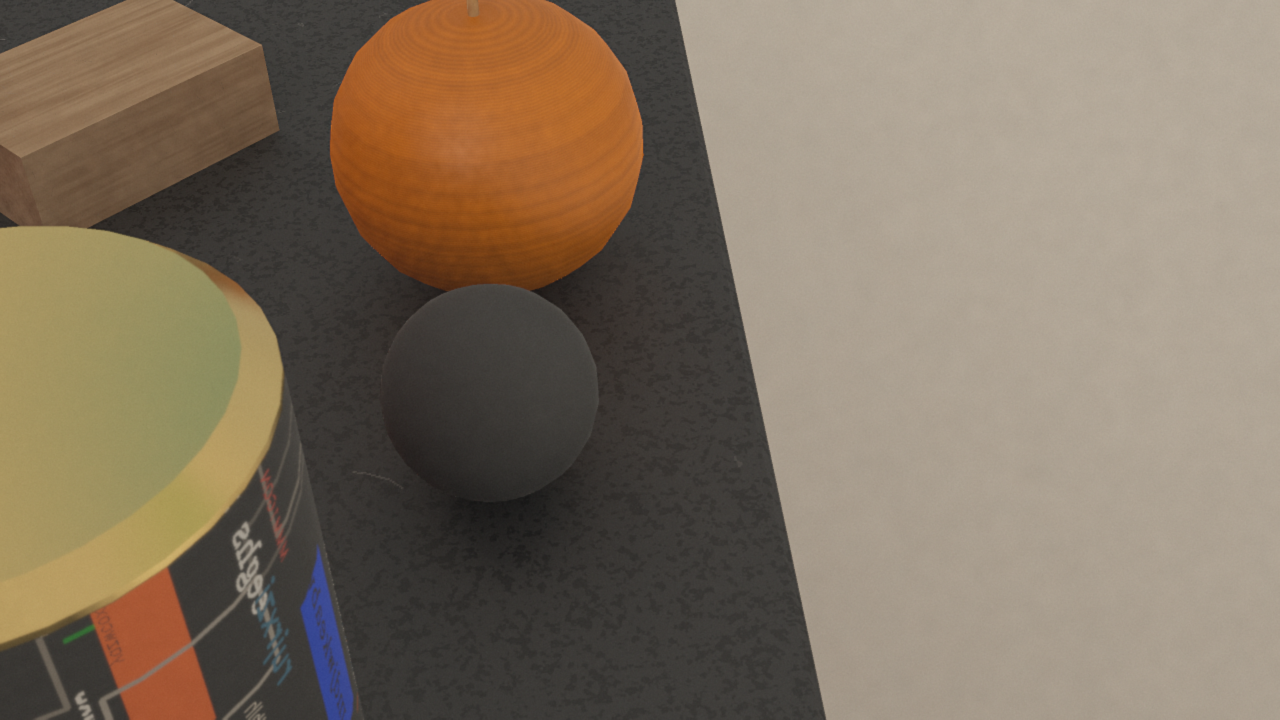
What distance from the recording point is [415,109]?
0.330 meters

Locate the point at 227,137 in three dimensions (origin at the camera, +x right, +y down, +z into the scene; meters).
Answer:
(-0.109, -0.059, 0.421)

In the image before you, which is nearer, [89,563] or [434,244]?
[89,563]

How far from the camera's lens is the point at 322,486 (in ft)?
1.065

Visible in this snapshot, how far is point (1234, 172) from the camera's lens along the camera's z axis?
162.8cm

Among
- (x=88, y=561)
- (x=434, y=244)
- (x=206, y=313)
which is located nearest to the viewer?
(x=88, y=561)

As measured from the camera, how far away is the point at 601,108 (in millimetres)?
340

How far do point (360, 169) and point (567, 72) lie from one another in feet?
0.160

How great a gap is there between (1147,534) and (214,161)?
0.985 m

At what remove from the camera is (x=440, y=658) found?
289 millimetres

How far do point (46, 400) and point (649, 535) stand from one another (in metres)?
0.153

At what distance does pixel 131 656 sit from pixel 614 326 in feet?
0.673

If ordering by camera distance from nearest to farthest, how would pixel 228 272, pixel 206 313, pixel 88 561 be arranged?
pixel 88 561 → pixel 206 313 → pixel 228 272

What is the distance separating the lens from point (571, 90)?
335 mm

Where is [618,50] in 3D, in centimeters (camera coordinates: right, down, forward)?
(-0.6, -9.0, 46.1)

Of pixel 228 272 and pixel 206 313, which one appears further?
pixel 228 272

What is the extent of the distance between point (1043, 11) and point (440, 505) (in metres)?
1.731

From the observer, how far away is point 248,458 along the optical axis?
0.174 m

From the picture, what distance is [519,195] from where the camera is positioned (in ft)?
1.089

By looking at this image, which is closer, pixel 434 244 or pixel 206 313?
pixel 206 313

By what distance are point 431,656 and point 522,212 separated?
0.097 meters

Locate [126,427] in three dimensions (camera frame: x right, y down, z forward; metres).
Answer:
(-0.056, 0.007, 0.174)

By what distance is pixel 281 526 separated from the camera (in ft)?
0.603
